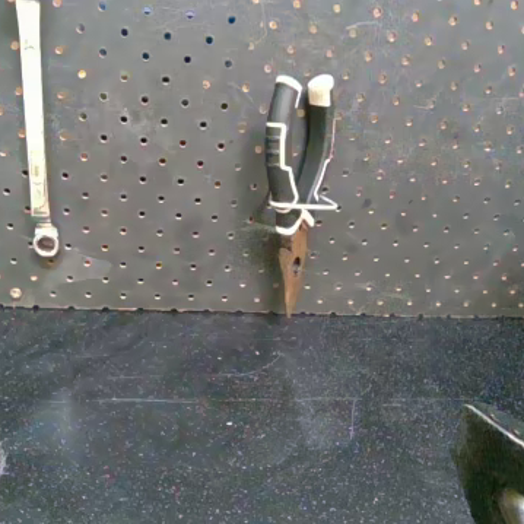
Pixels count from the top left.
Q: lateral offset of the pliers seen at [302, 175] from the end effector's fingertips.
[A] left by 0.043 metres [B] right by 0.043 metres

B

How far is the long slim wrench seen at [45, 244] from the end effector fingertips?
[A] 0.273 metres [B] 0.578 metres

A

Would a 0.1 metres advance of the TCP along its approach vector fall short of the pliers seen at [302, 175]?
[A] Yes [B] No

A

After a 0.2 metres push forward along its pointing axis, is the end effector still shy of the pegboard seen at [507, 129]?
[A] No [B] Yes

B

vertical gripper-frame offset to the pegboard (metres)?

Up by 0.010 metres.

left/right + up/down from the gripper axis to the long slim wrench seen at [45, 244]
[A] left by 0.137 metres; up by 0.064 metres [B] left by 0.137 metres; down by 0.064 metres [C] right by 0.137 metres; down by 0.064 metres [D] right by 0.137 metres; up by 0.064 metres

B

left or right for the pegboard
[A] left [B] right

B

